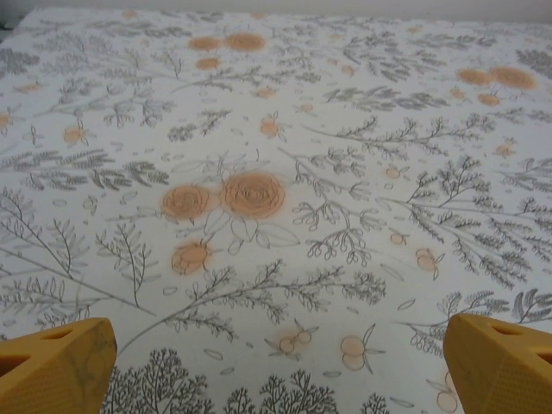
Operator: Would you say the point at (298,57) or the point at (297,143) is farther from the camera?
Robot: The point at (298,57).
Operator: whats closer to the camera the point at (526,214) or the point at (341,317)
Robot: The point at (341,317).
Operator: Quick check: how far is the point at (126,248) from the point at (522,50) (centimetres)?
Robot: 43.7 cm.
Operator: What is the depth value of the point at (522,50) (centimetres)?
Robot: 36.4 cm.
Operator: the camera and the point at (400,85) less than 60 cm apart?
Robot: Yep.
